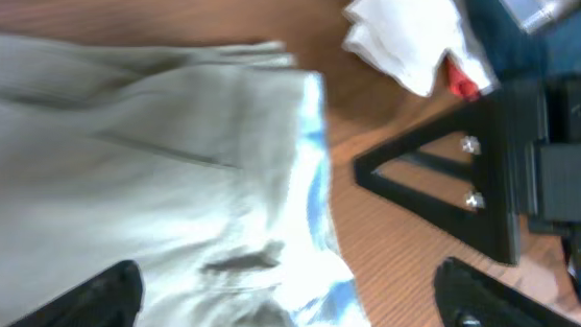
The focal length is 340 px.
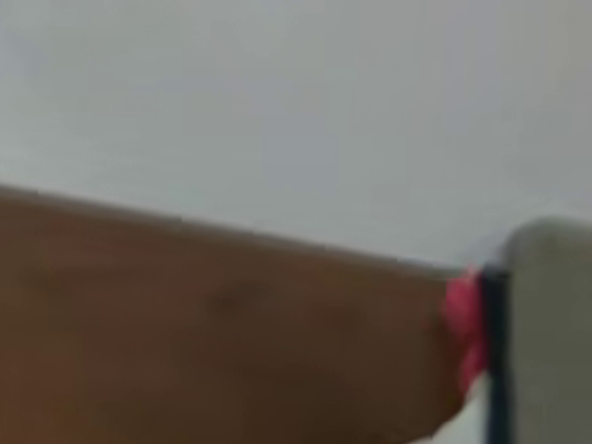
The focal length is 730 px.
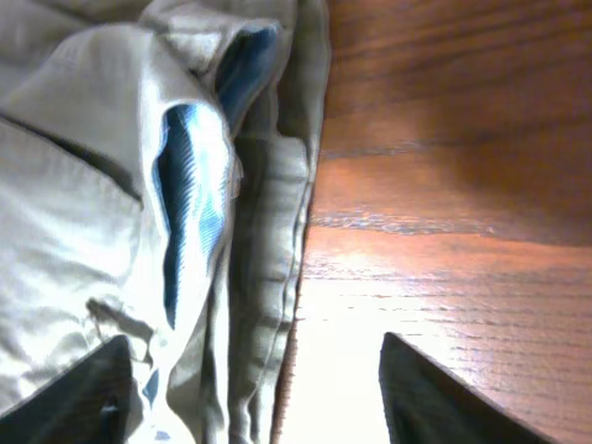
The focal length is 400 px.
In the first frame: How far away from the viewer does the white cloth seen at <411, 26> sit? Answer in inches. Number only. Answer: 13
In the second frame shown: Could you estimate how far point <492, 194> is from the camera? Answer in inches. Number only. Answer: 24
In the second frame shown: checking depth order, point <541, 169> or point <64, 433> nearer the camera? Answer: point <64, 433>
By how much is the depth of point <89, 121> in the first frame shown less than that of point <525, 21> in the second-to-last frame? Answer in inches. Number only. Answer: 12
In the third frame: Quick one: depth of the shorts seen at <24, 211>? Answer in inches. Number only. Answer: 8
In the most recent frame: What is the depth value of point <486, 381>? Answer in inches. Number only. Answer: 6
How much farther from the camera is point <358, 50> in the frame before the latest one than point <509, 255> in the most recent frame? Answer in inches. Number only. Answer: 15
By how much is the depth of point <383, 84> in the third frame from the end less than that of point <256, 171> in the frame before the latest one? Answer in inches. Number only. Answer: 11
